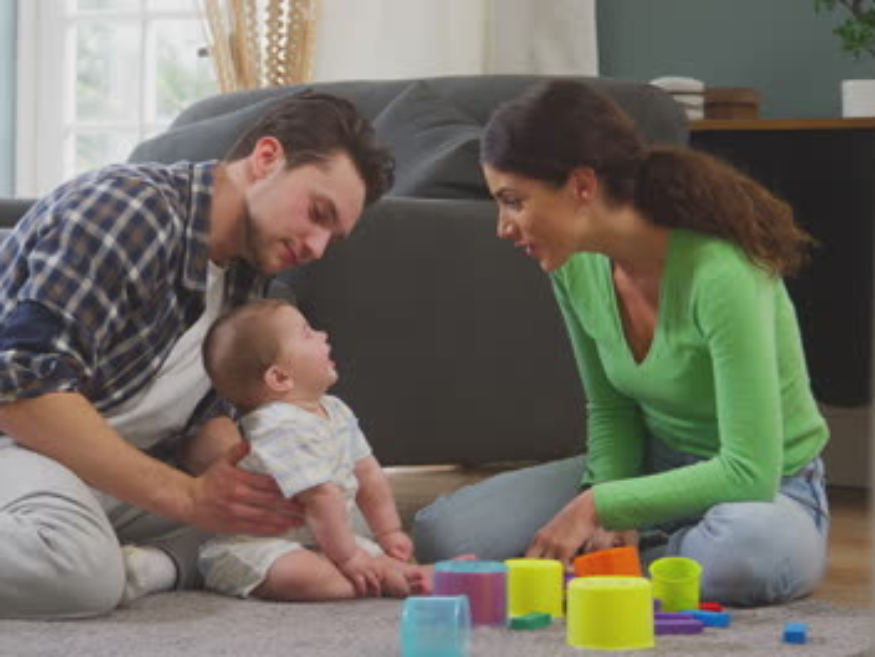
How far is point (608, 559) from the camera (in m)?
3.169
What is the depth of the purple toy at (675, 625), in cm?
303.8
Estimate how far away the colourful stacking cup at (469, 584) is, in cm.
307.5
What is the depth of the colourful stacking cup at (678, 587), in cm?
316.8
